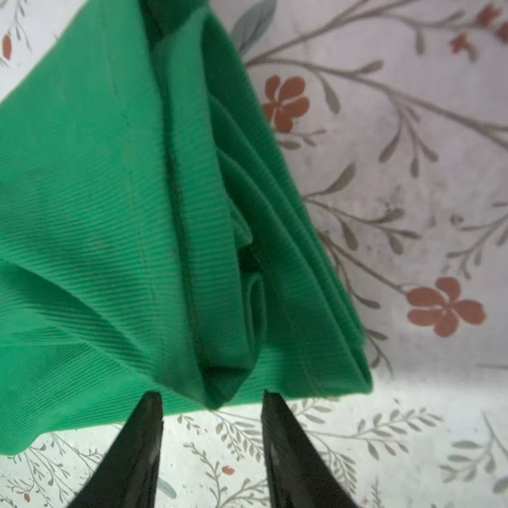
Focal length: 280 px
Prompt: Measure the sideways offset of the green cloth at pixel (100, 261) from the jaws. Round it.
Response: From here, 4 centimetres left.

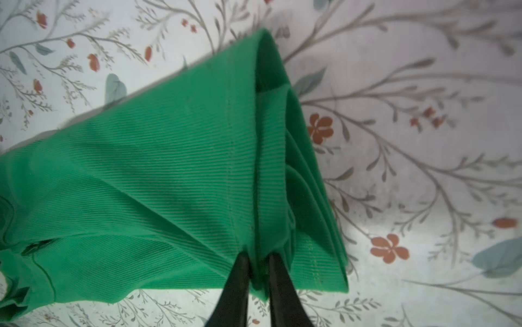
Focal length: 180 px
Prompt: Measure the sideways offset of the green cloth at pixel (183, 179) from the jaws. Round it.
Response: From here, 4 centimetres left.

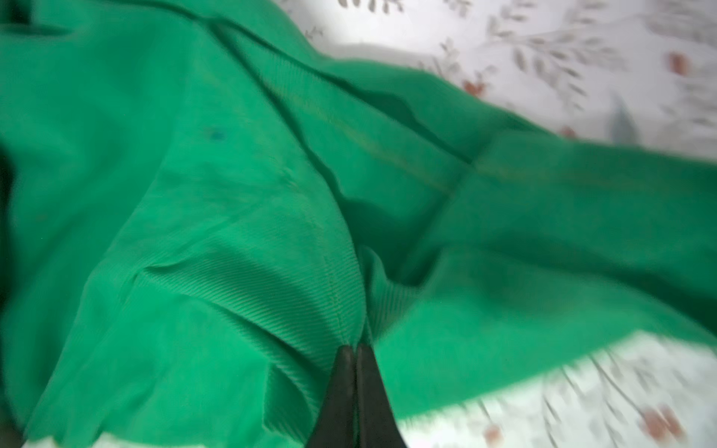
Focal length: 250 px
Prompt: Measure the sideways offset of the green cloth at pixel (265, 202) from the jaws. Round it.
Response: From here, 4 centimetres left.

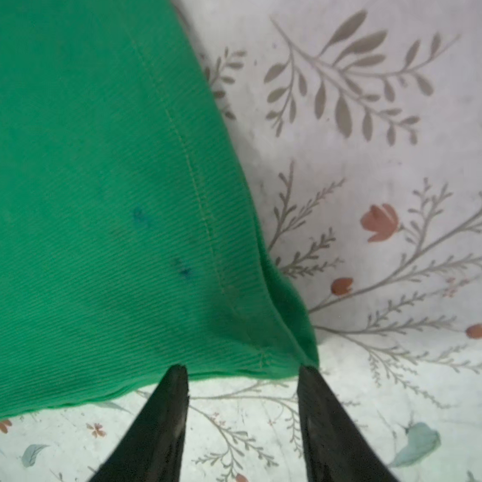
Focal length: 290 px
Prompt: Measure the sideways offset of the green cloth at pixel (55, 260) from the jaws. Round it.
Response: From here, 7 centimetres left.

